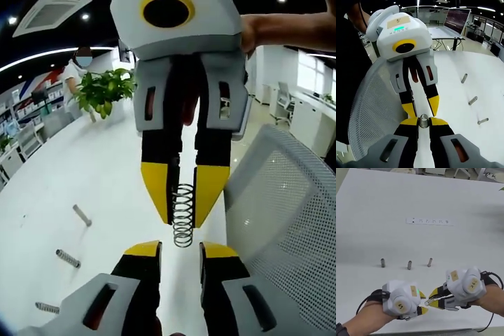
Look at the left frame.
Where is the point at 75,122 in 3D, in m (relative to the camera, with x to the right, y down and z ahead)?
(-0.798, -0.390, 1.055)

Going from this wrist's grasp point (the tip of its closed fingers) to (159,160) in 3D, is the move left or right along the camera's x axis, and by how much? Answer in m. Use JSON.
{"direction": "left", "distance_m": 0.021}

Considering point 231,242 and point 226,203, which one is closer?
point 231,242

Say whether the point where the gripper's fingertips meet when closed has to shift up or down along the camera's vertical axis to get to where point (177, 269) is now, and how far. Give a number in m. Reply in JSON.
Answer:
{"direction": "down", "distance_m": 0.088}

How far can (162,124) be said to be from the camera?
9.6cm

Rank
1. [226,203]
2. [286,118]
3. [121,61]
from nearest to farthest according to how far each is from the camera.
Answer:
[226,203] → [121,61] → [286,118]

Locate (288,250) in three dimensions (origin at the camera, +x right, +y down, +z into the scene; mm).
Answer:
(176, 122, 139)

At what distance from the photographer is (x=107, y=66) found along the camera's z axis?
442.7 cm

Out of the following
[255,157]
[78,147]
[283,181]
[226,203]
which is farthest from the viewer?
[78,147]

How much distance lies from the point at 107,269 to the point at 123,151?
1.224 ft

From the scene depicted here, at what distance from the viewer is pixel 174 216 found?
106 mm

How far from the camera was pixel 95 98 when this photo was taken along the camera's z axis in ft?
2.00

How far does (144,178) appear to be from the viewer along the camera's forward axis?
0.10 metres

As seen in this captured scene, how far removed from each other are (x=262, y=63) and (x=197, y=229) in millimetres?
4778

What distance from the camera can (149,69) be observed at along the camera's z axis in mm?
94

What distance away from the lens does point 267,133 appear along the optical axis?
0.20m

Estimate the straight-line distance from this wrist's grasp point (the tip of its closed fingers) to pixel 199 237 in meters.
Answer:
0.13

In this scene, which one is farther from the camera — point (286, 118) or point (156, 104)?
point (286, 118)

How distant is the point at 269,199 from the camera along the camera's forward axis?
0.655 feet

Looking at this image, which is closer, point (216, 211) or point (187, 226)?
point (187, 226)

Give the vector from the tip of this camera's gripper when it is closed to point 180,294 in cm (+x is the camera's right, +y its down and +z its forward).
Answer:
(-0.3, 11.3, 4.0)

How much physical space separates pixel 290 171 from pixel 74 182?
522mm

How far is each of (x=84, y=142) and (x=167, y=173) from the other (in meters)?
0.68

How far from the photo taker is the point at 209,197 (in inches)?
3.48

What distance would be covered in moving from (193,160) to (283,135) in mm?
249

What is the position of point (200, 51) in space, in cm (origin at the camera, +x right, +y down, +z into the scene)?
(2.0, -8.1, 7.6)

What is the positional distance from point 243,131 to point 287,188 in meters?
0.17
